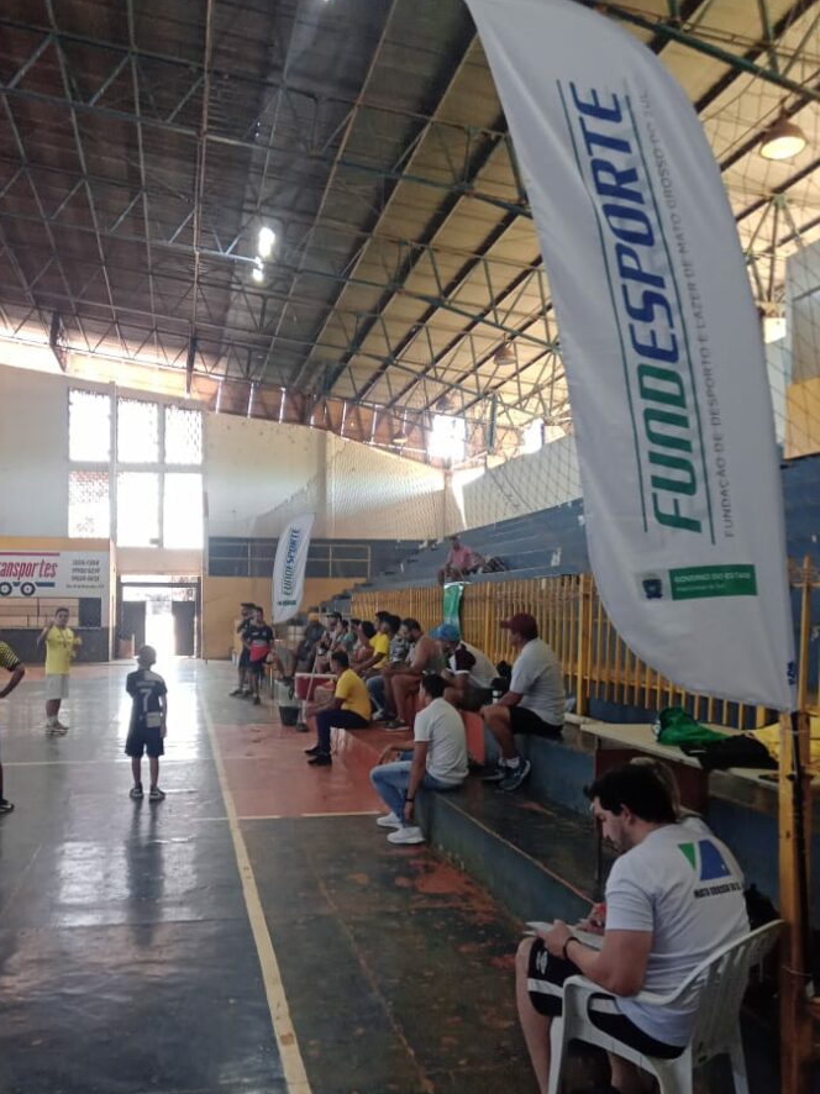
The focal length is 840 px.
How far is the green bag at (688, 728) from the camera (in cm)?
387.3
